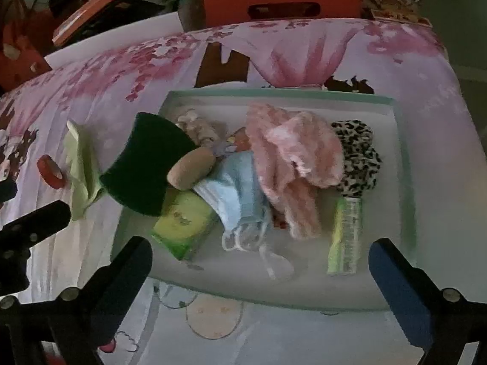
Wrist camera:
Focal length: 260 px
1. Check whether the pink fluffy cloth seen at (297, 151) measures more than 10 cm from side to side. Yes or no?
No.
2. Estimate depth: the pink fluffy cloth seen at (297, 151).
~20.8 cm.
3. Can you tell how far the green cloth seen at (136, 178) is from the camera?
~23.8 cm.
